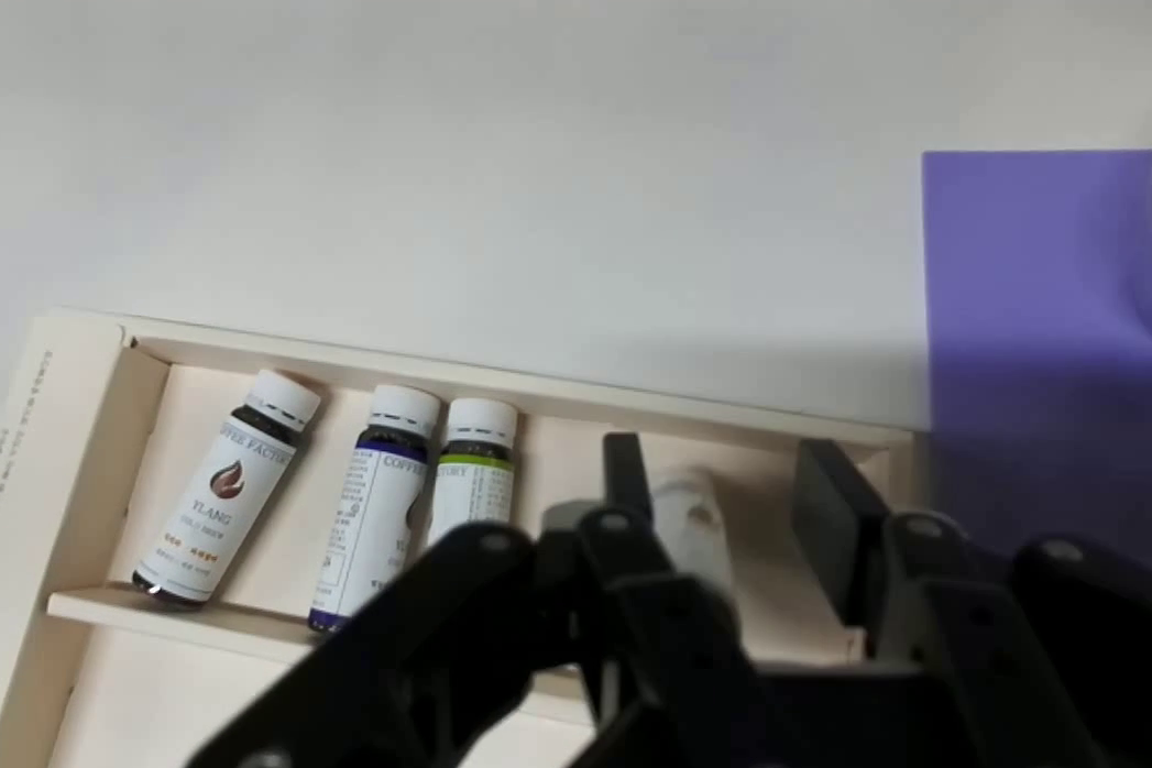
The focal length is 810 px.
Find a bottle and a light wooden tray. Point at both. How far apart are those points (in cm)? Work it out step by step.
Bottle: pixel (251, 452), depth ≈ 25.4 cm
Light wooden tray: pixel (75, 683), depth ≈ 26.2 cm
Offset across the image ≈ 9.6 cm
Depth offset = 26.2 - 25.4 = 0.8 cm
Straight-line distance = √(offset across the image² + depth offset²) = √(9.6² + 0.8²) = 9.6 cm
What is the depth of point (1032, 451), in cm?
24.7
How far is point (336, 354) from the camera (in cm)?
25.9
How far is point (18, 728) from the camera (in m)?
0.245
